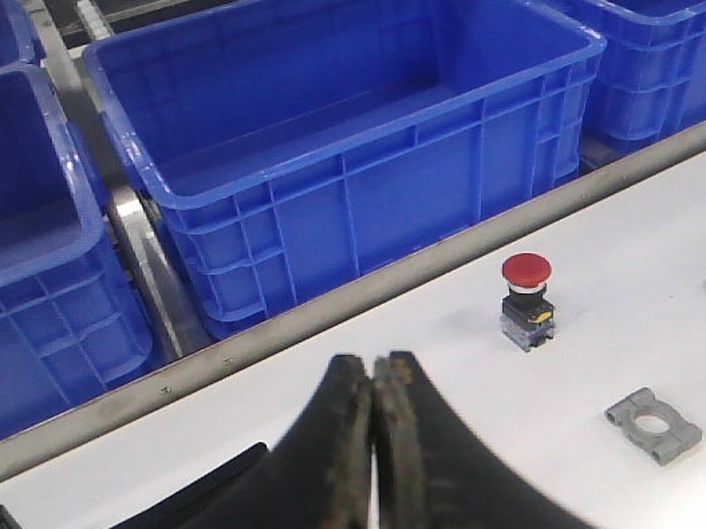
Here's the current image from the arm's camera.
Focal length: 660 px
Calculate the distance from the spot at pixel 125,451 to the spot at pixel 23,177. Measure in cm.
Answer:
~34.7 cm.
camera to the spot at pixel 135,370 distance pls
Measure in cm.
Answer:
~56.5 cm.
I'm trying to tell which is farther from the camera, the spot at pixel 23,177 or the spot at pixel 280,292.
Answer:
The spot at pixel 23,177.
How far away from the viewer does the spot at pixel 38,458 sit in cm?
Answer:
~54.9 cm.
What's the range from the camera to the spot at pixel 125,451 in cm?
Answer:
~54.4 cm.
